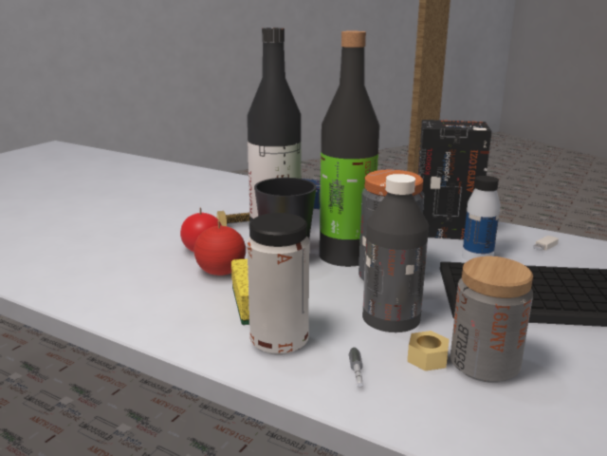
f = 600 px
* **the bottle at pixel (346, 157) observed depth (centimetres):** 75.5
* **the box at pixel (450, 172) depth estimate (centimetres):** 86.6
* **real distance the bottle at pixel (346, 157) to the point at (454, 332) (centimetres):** 27.4
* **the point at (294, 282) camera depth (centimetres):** 58.2
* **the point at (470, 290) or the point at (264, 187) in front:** point at (470, 290)
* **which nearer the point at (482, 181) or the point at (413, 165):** point at (482, 181)
